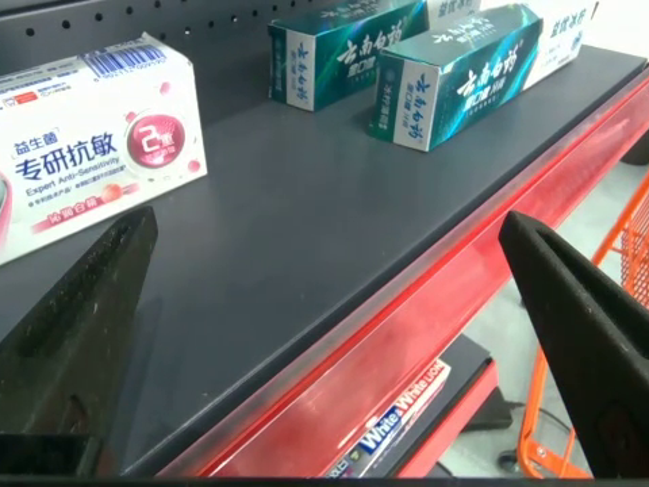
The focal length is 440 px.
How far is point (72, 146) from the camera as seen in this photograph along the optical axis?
19.8 cm

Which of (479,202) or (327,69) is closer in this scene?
(479,202)

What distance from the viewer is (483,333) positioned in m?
1.293

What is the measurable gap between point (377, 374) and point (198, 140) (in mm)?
158

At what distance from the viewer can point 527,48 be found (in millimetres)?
331

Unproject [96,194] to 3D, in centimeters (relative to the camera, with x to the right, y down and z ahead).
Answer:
(-11.7, -2.5, 21.8)

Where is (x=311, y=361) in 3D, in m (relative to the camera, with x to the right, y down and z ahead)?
(-0.006, 0.049, 0.183)

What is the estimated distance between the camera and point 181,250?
0.708 ft

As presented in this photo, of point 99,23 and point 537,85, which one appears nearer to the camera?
point 99,23

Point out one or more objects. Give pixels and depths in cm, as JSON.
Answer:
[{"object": "black shelf board", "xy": [307, 230], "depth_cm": 23.3}]

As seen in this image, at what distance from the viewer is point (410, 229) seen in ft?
0.789

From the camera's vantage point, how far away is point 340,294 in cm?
20.6

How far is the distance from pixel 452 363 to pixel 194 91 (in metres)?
0.589

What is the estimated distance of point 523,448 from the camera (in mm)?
986

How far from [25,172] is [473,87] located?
267mm

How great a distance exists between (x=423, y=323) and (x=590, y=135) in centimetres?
20.7

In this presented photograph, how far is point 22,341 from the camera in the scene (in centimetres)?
7.4

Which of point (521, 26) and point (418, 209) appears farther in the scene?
point (521, 26)
